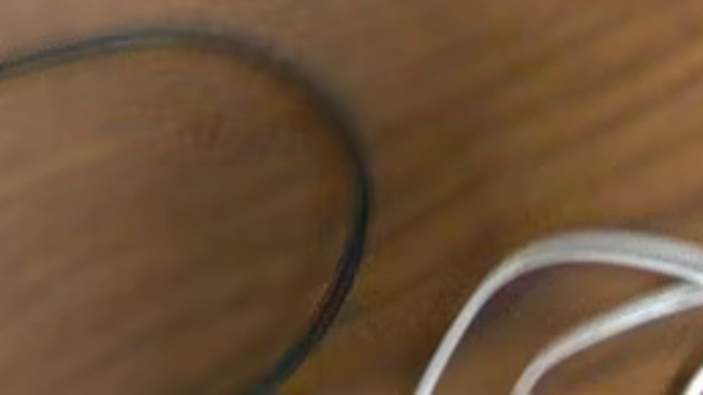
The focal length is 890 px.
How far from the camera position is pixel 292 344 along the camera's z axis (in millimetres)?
208

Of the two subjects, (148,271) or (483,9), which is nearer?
(148,271)

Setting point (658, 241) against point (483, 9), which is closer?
point (658, 241)

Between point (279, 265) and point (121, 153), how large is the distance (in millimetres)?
51

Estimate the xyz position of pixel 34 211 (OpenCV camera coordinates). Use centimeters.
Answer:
(-8.0, 0.3, 21.9)

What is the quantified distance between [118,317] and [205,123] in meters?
0.055

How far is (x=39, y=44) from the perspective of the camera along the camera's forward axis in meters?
0.238

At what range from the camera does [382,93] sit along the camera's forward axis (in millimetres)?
237

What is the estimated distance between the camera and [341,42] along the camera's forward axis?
0.242 metres

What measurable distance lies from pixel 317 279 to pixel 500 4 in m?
0.096

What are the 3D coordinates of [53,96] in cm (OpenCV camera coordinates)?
(-8.0, -2.7, 23.2)

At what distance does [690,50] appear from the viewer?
9.72 inches

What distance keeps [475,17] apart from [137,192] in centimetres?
10.5

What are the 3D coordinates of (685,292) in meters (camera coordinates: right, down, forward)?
(0.080, 0.022, 0.219)

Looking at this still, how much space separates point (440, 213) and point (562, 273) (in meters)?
0.033

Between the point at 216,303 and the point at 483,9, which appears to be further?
the point at 483,9

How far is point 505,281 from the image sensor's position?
217 millimetres

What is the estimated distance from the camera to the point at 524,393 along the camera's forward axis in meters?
0.208

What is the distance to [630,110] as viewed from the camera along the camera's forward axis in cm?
23.8

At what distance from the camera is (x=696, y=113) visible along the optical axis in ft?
0.784

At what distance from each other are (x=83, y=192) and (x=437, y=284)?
9.1 cm
